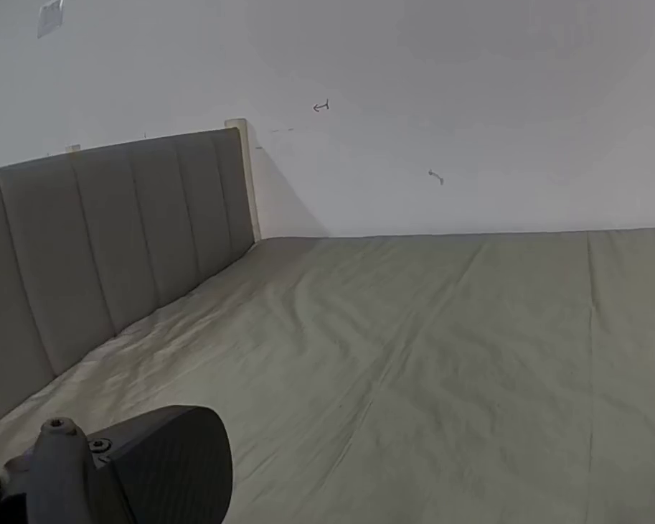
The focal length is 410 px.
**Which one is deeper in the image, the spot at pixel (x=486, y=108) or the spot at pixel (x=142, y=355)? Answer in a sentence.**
I'd go with the spot at pixel (x=486, y=108).

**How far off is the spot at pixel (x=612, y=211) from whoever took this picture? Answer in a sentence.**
It's 0.96 meters away.

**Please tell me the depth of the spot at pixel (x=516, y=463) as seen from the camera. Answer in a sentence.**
I'd say 0.36 meters.

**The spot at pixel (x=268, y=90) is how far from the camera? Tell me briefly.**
Depth: 1.19 meters.

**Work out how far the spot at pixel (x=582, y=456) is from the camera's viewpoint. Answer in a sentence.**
It's roughly 0.34 meters from the lens.

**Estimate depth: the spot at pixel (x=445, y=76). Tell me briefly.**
Roughly 1.00 meters.

